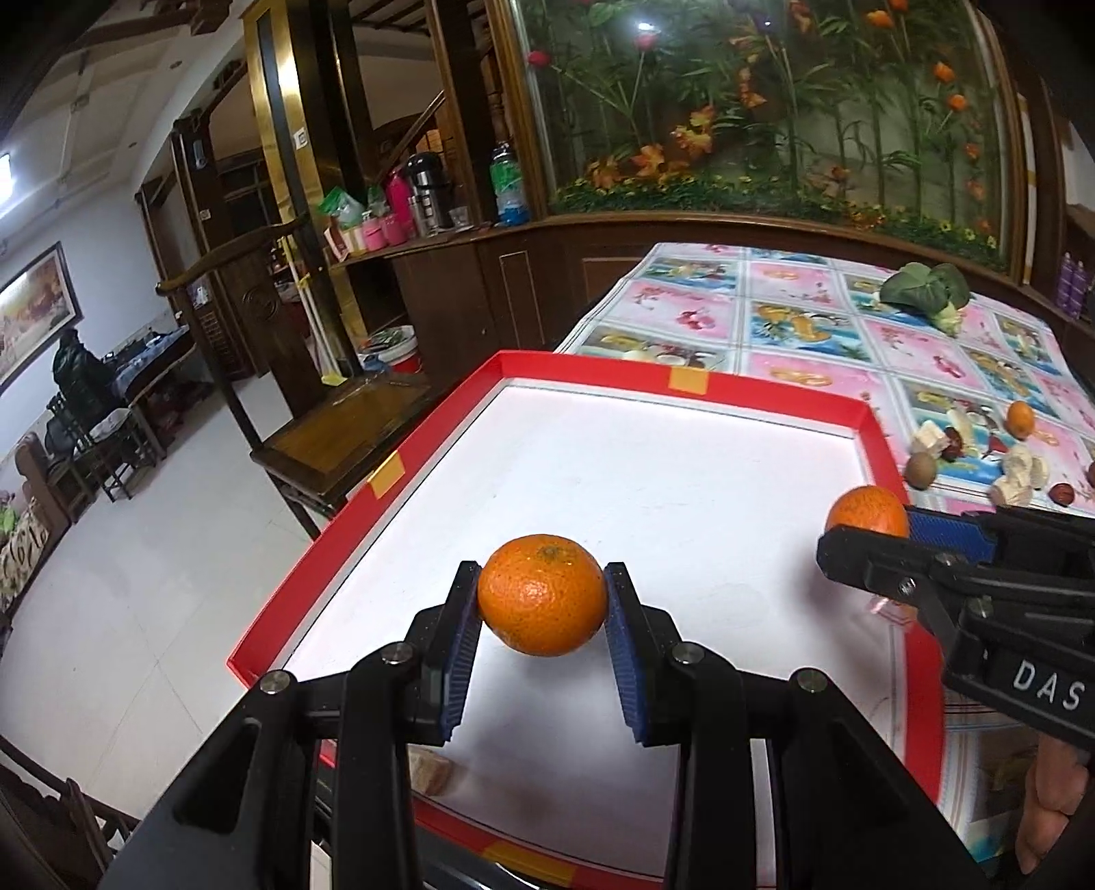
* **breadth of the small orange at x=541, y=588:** 3.3 centimetres
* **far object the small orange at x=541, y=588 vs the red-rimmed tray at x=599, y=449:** the red-rimmed tray
